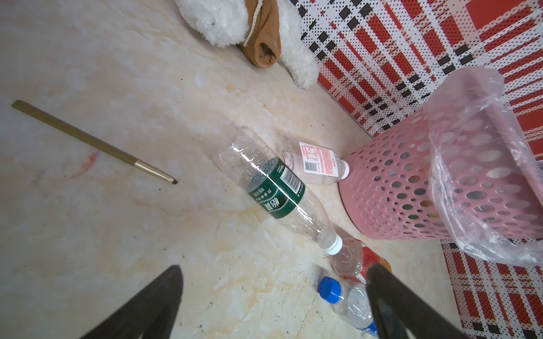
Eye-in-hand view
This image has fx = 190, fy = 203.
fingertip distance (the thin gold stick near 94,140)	0.22 m
